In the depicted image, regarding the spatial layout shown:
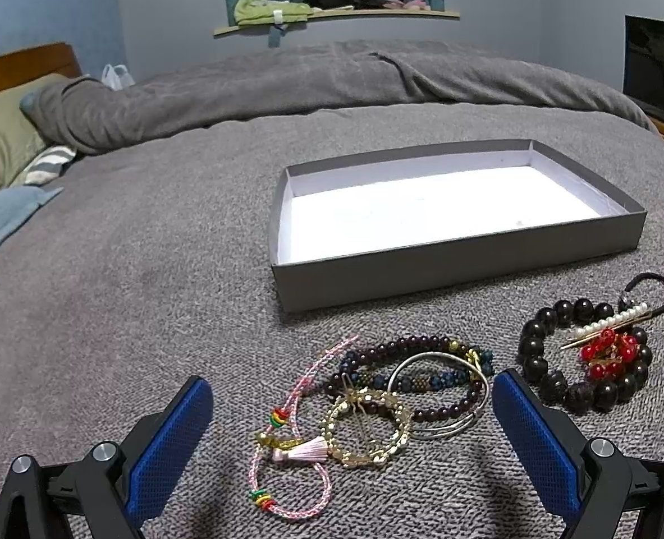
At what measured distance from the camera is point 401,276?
19.8cm

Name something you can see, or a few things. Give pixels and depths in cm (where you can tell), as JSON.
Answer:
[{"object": "folded duvet", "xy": [296, 84], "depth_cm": 71.0}, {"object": "pink cord bracelet", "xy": [291, 464]}, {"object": "pearl clip", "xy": [612, 323], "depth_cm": 14.7}, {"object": "empty grey tray", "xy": [458, 262], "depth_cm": 19.5}]

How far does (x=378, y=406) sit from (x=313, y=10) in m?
2.378

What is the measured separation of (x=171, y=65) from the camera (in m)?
1.855

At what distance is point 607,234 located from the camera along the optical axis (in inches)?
7.64

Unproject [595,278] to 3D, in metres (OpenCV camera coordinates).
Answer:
(0.184, 0.005, 0.191)

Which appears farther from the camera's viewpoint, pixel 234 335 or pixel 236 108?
pixel 236 108

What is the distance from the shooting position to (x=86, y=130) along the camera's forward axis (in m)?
0.751

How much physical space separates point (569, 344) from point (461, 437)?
0.285 ft

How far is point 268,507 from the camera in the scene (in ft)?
0.341

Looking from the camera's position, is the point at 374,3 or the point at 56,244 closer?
the point at 56,244

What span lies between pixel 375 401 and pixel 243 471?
0.067 meters

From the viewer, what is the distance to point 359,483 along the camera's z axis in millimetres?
116

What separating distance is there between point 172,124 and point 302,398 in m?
0.819

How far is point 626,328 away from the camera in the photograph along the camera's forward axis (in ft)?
0.474

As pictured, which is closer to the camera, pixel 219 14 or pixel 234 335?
pixel 234 335

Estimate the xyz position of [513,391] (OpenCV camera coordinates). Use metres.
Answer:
(0.057, 0.038, 0.093)

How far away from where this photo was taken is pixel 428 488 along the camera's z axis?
0.109 m
